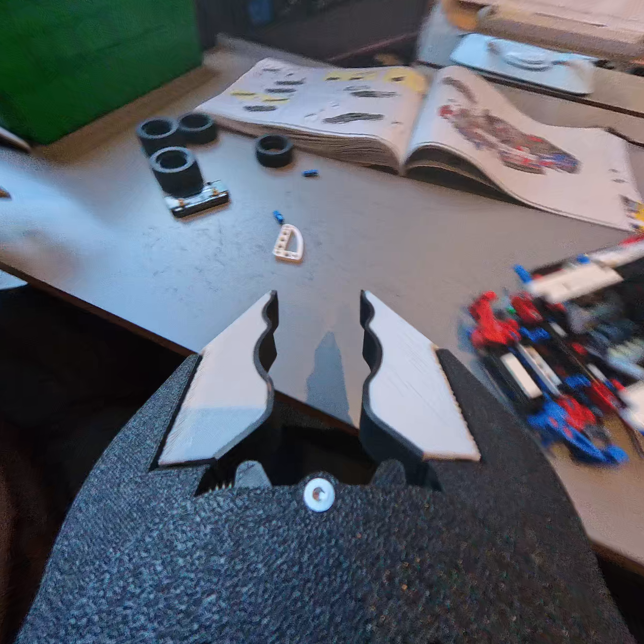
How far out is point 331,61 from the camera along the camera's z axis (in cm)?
43.0

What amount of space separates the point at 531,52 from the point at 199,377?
759 mm

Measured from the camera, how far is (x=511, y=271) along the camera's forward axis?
24.2 centimetres

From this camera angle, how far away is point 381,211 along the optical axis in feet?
0.89

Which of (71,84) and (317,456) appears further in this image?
(71,84)

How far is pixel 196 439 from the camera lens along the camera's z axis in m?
0.07

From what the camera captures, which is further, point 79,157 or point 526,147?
point 526,147

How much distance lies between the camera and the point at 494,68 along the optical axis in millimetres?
453

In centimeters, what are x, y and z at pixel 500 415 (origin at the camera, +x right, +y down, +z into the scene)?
(4.8, 2.5, 7.2)

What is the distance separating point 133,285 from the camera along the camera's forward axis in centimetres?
21.3

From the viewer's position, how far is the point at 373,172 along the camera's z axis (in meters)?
0.30

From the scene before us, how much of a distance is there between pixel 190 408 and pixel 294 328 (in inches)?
5.23

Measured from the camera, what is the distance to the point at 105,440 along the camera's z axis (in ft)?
0.76

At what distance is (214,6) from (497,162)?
518 mm

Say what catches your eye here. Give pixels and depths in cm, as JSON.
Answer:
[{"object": "black block", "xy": [198, 202], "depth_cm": 25.2}, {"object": "white tray", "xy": [522, 62], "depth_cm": 46.0}, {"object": "green box", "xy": [94, 62], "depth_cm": 29.4}, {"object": "open instruction book", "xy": [348, 111], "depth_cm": 30.9}]

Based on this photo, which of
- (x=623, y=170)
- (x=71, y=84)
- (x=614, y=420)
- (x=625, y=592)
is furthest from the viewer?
(x=623, y=170)

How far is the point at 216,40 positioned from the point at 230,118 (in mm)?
266

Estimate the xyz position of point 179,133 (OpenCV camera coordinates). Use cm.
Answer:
(-15.0, -19.9, 28.5)
